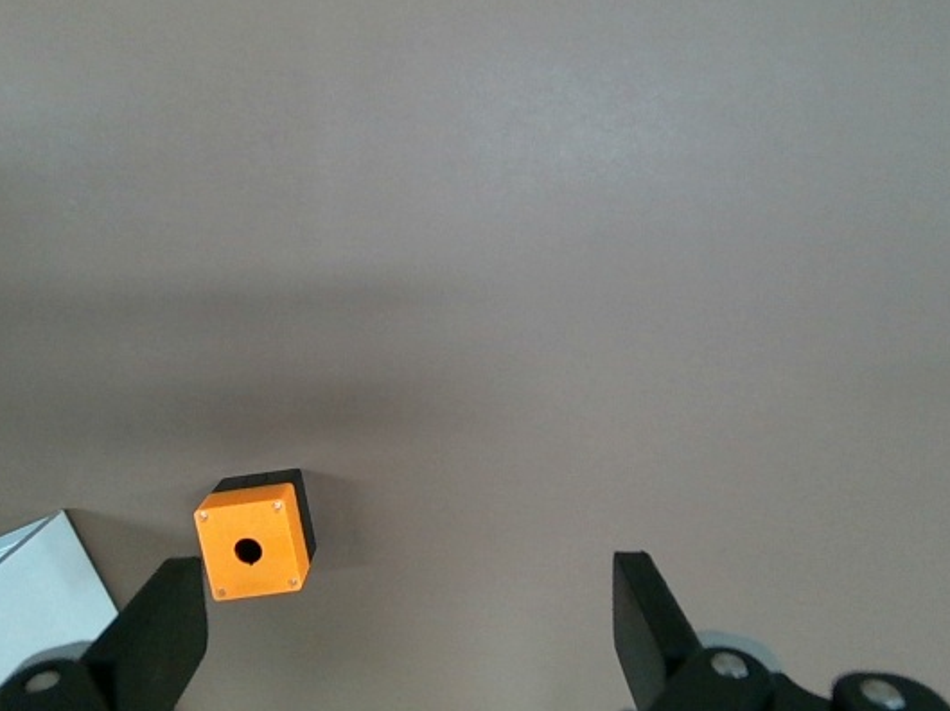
The lateral correction needed for the orange box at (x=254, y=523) is to the left.
